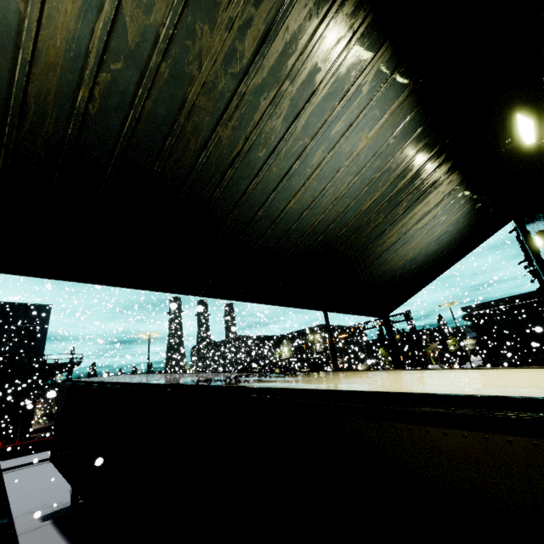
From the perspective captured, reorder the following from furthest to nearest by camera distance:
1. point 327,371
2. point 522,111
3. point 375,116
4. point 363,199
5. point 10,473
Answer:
point 10,473, point 363,199, point 327,371, point 375,116, point 522,111

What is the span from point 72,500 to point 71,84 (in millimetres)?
10924

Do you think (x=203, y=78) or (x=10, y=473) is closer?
(x=203, y=78)

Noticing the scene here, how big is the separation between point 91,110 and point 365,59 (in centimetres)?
358

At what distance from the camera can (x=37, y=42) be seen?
8.19 ft

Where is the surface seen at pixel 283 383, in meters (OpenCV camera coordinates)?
(0.16, 1.56, 3.79)

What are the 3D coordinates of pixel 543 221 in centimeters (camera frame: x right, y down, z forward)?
(574, -107, 575)

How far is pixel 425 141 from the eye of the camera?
541cm

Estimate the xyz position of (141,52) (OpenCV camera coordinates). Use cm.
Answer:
(-135, -228, 282)

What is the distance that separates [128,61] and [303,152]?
2598 mm

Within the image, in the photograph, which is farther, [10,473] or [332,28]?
[10,473]

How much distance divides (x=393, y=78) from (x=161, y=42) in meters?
3.31

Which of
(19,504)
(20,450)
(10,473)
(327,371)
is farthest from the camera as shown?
(20,450)

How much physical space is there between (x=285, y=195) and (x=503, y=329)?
188 ft

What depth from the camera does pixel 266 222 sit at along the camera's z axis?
5.31 meters

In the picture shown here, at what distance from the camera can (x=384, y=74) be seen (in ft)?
13.3

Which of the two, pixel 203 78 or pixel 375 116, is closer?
pixel 203 78

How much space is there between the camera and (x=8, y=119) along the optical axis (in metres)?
2.79

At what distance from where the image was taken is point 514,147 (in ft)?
16.5

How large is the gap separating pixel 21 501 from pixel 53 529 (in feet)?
20.8

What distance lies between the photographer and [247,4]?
2871mm

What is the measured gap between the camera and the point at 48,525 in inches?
328

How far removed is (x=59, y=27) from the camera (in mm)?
2480
